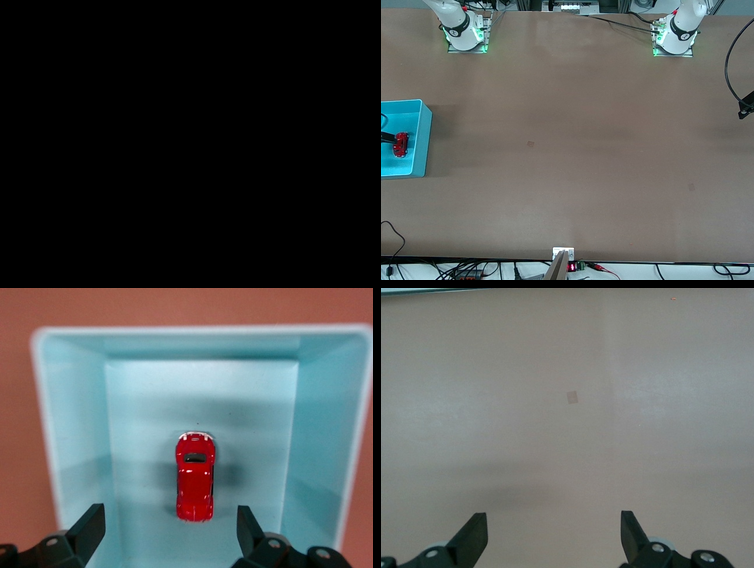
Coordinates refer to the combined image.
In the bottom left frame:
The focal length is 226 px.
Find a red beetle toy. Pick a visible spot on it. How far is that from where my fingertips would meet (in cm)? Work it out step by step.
Where the fingertips would meet: pixel (173, 511), depth ~ 16.4 cm
Red beetle toy: pixel (195, 477), depth ~ 24.7 cm
Forward = object depth - fingertip depth = 24.7 - 16.4 = 8.3 cm
Right of the fingertips ~ 1.9 cm
Down from the fingertips ~ -0.7 cm
Total distance = sqrt(forward**2 + right**2 + down**2) = sqrt(8.3**2 + 1.9**2 + (-0.7)**2) = 8.5 cm
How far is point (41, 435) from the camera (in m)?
0.286
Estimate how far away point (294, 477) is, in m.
0.262
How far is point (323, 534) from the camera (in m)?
0.207
